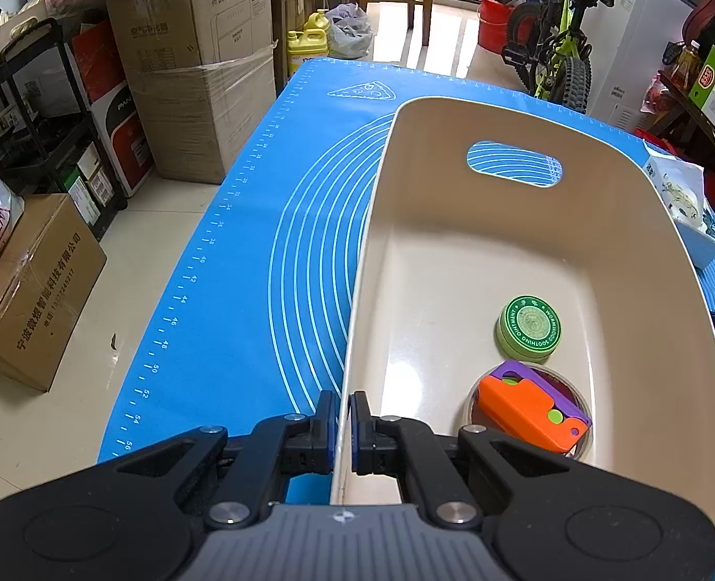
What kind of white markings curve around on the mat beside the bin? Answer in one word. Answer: Lines
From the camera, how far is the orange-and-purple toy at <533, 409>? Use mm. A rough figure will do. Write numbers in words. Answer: One hundred ninety-six millimetres
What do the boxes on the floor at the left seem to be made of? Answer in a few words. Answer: Brown cardboard
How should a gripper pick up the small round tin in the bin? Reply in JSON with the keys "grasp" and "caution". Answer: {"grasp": "close the fingers on opposite sides of its rim", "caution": "use a gentle grip and avoid bumping the item beside it"}
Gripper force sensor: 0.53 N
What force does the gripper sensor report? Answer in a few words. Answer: 0.53 N
